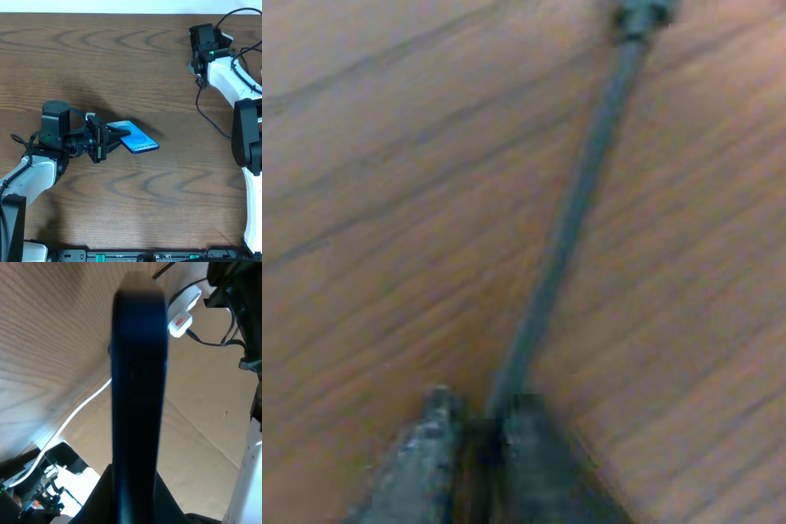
Identify whether the end effector should move up or down in the wrist image to point at the charger seen at column 571, row 239.
Up

Before grasping the charger seen at column 571, row 239, does the gripper need to go left? Write 1 for yes and 0 for no.
0

Along the gripper's forward direction, how far do the fingertips have left to the charger seen at column 571, row 239?
Approx. 0.7 inches

